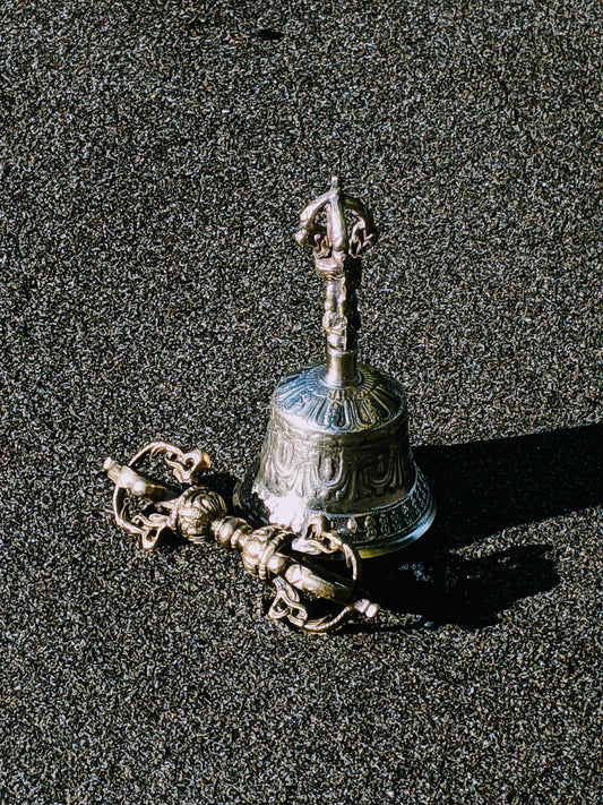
What is the true length of the bell at column 339, row 414, not its size in pixels?
It measures roughly 15.2 cm.
Longest side of the vajra shaft — how long?
12.4 cm end to end.
For this image, determine the depth of the bell at column 339, row 414.
Looks like 67.6 cm.
